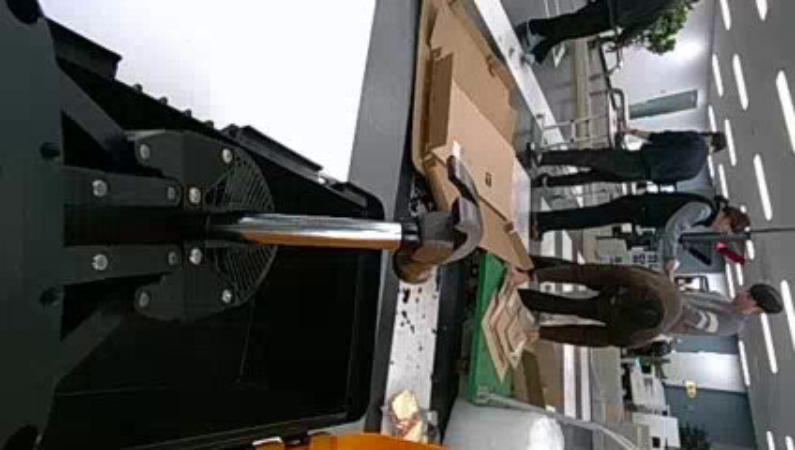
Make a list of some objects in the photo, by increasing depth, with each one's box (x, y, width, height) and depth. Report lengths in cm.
- black plastic crate: [0, 4, 384, 444]; 35.2 cm
- cardboard box: [480, 296, 28, 85]; 235.7 cm
- cardboard box: [495, 306, 21, 62]; 258.8 cm
- cardboard box: [412, 0, 120, 270]; 276.9 cm

